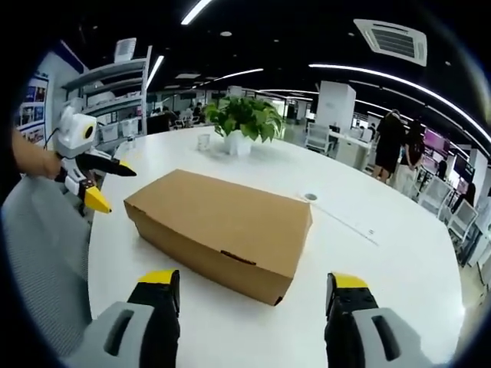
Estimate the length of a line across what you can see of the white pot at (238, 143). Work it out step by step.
Real span ~ 12.8 cm
Edges: (225, 143), (251, 143)
Span in pixels = 251 - 225 = 26 px
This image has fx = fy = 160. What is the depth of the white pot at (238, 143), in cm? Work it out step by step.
Depth = focal length * real span / span in pixels = 160 * 12.8 / 26 = 78.8 cm
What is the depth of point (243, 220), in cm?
21.4
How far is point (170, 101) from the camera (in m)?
5.06
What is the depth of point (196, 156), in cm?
72.0
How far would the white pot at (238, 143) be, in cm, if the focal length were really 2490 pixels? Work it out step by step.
Depth = focal length * real span / span in pixels = 2490 * 12.8 / 26 = 1225.8 cm
